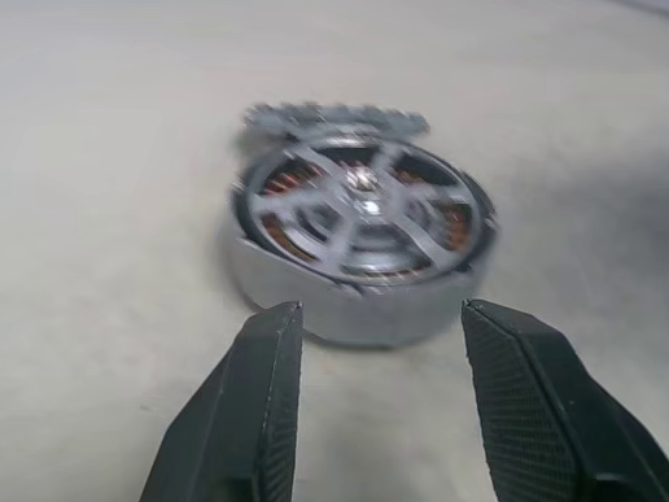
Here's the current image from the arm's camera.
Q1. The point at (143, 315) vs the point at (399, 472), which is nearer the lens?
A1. the point at (399, 472)

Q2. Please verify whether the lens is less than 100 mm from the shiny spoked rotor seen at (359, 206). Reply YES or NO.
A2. NO

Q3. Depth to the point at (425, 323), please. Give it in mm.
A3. 159 mm

